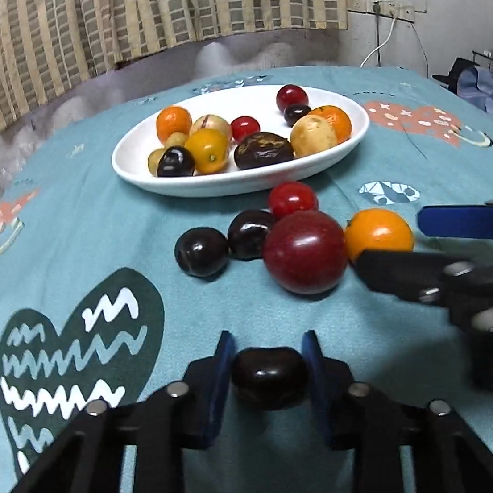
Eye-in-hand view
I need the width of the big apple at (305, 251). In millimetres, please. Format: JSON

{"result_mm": 40}

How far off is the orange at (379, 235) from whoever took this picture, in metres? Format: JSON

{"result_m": 0.130}

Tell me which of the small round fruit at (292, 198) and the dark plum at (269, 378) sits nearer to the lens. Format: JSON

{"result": "dark plum"}

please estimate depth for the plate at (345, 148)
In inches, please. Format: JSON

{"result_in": 7.0}

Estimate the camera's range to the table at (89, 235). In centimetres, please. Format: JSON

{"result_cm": 19.1}

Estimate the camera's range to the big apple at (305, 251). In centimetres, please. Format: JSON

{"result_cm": 12.2}

